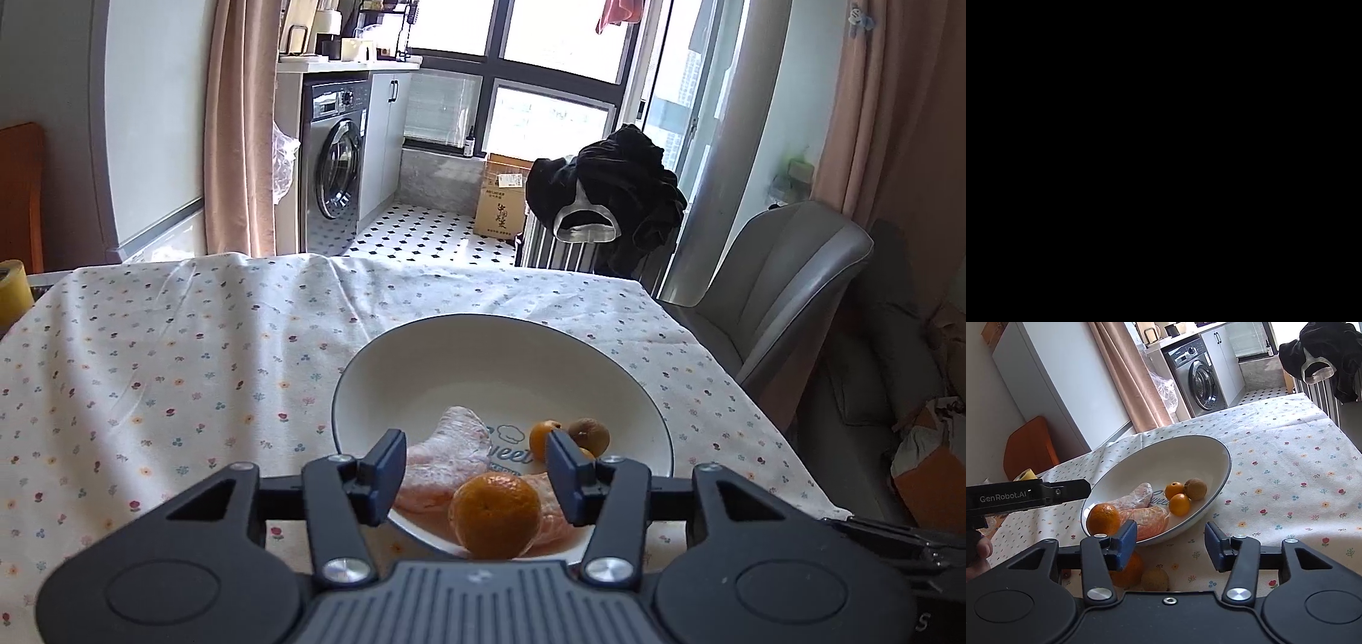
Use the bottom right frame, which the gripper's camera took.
### What is the distance between the camera and the floral cloth @ (1290,481)?
Options: 9.4 in | 15.2 in
9.4 in

### When you look at this picture and think about how far things are from the camera, which would you say is nearer, the kiwi @ (1155,580) or the flowered desk @ (1306,481)?
Options: the kiwi | the flowered desk
the kiwi

### does the spot at pixel (1253,457) exceed 30 in in distance from the camera
Options: No | Yes
No

### Tell me how far into the scene the spot at pixel (1101,401) sits, measured from the camera.
Options: 45.5 in | 87.5 in | 23.7 in
45.5 in

### Looking at this photo, what's the depth of the spot at pixel (1249,576)?
Options: 2.6 in | 0.6 in | 1.3 in | 0.3 in
2.6 in

### What's the spatial distance between the flowered desk @ (1306,481) and the spot at pixel (1119,551)?
Options: 1.9 in | 8.7 in | 4.1 in
8.7 in

